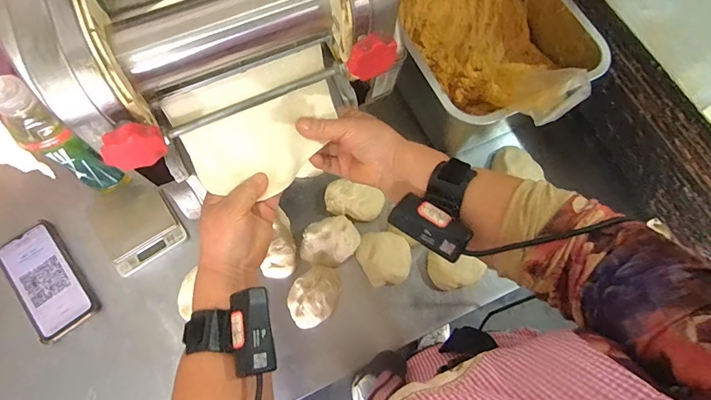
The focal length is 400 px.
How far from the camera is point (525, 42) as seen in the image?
0.67 m

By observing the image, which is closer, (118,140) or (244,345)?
(118,140)

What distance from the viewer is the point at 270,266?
1.879 feet

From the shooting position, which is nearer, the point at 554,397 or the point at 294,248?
the point at 554,397

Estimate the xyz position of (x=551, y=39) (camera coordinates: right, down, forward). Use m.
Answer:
(0.307, -0.251, 0.631)

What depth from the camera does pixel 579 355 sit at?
0.27 m

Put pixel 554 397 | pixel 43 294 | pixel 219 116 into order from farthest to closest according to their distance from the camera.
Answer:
pixel 43 294, pixel 219 116, pixel 554 397

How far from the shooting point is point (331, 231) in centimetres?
57.3

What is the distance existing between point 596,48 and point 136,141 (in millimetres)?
596

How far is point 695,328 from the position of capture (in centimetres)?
23.6

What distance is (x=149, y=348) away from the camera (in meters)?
0.56

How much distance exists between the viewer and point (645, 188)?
0.62 meters

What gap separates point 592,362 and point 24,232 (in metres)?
0.71

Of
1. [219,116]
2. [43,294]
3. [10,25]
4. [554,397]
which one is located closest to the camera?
[554,397]

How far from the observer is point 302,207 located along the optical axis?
629mm

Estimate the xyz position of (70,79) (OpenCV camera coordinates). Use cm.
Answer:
(-20.2, -8.5, 28.6)

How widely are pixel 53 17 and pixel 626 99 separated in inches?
27.13

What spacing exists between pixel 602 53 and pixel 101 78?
608 millimetres

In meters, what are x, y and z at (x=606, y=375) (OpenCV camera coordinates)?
(0.153, 0.107, 0.245)

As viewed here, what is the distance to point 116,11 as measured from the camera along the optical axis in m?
0.36

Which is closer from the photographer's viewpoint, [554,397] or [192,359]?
[554,397]

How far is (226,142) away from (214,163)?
0.03m

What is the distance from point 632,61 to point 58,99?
2.204ft
